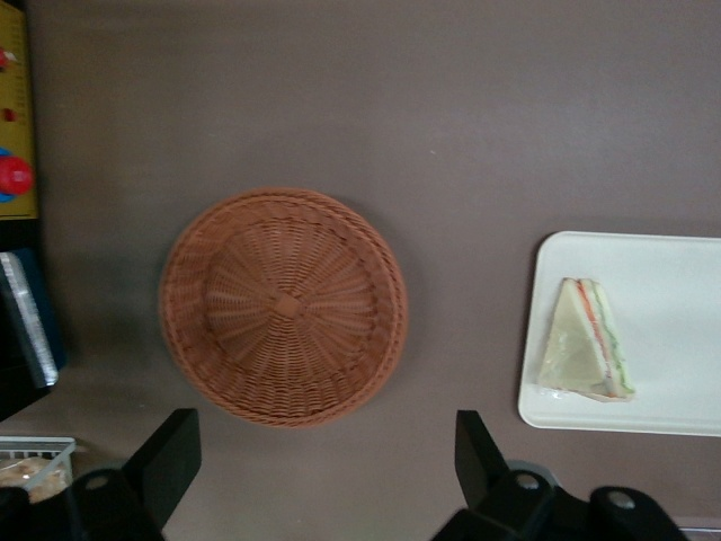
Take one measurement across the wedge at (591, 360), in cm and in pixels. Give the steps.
True size ~ 12.8 cm
Opposite edges: (583, 395), (605, 302)
Apparent size = sqrt((605 - 583)**2 + (395 - 302)**2) = 96 px
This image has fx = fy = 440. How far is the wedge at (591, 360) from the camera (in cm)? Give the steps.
Distance from the camera = focal length * true size / apparent size = 440 * 12.8 / 96 = 58.7 cm
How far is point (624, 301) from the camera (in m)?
0.556
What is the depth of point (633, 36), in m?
0.496
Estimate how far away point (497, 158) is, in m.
0.527
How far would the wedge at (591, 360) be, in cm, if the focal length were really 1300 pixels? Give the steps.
Distance from the camera = focal length * true size / apparent size = 1300 * 12.8 / 96 = 173.3 cm
